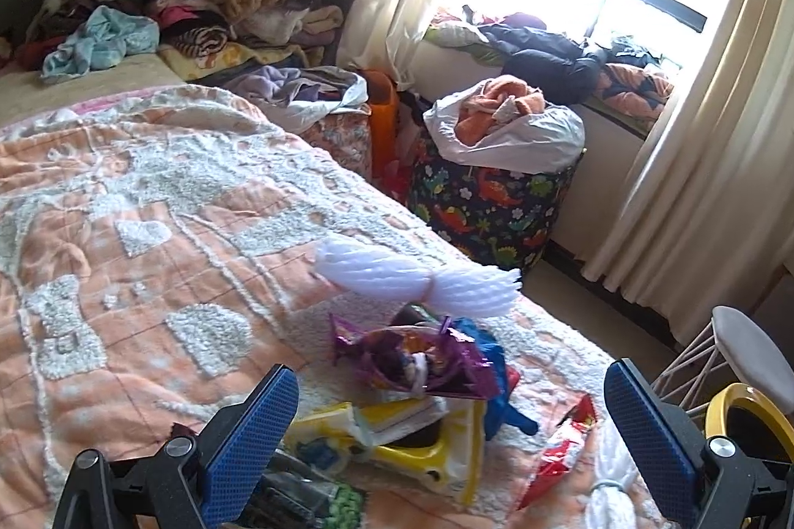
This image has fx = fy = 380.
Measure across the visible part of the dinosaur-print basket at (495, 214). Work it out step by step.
Real size ~ 48.2 cm
Opposite edges: (410, 188), (556, 217)
Size in the image = sqrt((556 - 410)**2 + (217 - 188)**2) = 149 px
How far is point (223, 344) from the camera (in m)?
0.187
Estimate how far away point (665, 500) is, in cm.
6.2
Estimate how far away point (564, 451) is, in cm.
20.2
